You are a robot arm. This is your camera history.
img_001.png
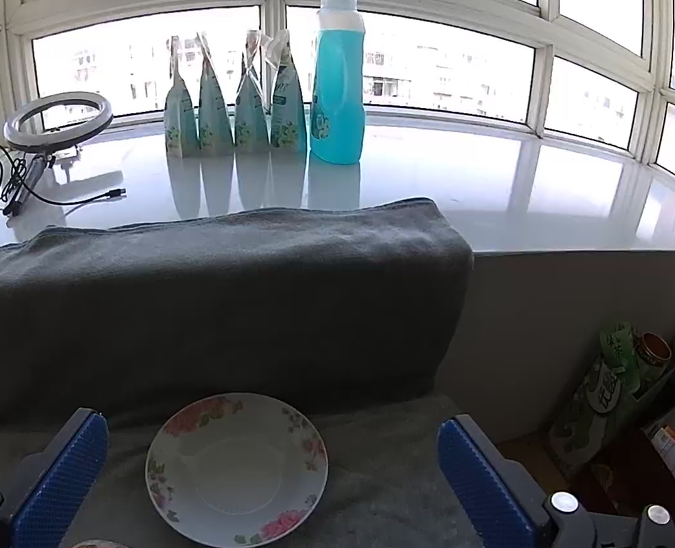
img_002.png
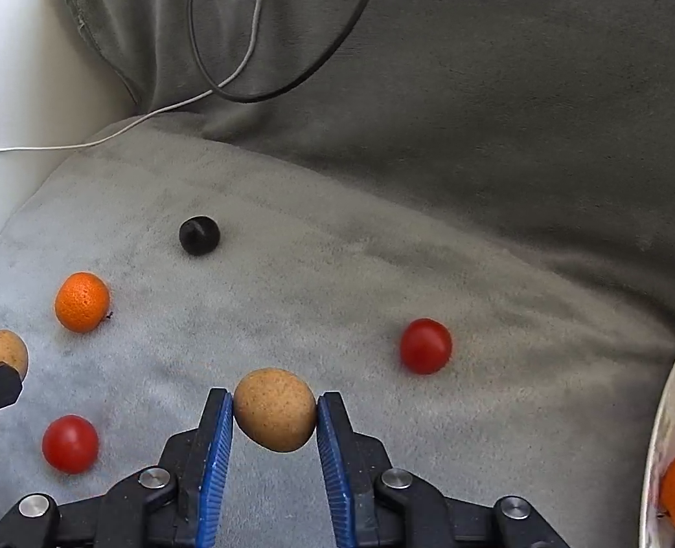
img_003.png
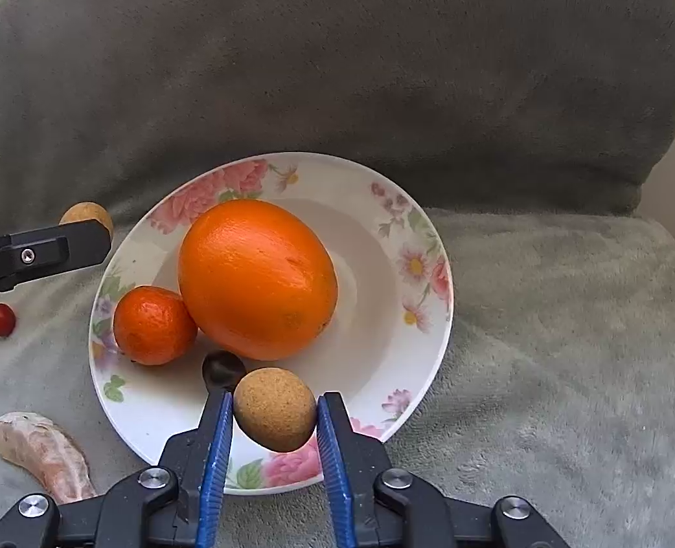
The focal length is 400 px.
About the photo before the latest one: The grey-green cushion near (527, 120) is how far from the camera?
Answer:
Roughly 17.7 centimetres.
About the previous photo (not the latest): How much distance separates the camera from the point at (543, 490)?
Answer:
14.7 centimetres, roughly.
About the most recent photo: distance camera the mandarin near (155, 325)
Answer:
Looks like 15.9 centimetres.
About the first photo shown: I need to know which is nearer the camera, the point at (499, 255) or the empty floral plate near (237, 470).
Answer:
Should be the empty floral plate near (237, 470).
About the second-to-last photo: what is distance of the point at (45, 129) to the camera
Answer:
Approximately 27.9 centimetres.
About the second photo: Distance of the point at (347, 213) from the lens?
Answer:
Depth: 23.4 centimetres.
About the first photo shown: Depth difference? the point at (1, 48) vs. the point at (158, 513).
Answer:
Roughly 31.9 centimetres.
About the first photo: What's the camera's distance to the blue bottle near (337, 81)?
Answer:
The depth is 56.9 centimetres.
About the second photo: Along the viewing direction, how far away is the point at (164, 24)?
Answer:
Approximately 23.4 centimetres.
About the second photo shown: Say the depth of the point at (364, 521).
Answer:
The camera is 6.9 centimetres from the point at (364, 521).
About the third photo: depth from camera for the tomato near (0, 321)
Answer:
I'd say 20.8 centimetres.
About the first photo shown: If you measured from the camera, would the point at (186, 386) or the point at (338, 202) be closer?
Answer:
Looks like the point at (186, 386).
